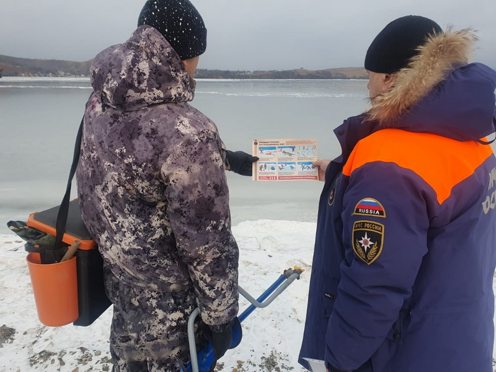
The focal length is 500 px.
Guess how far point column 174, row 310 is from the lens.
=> It's about 1.52 m away.
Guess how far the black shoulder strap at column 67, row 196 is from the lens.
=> It's about 1.53 m away.
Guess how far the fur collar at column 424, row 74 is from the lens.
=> It's about 1.24 m away.
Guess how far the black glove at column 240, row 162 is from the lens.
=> It's about 1.89 m away.
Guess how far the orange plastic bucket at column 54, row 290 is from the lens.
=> It's about 1.53 m away.
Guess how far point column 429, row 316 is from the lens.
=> It's about 1.28 m away.
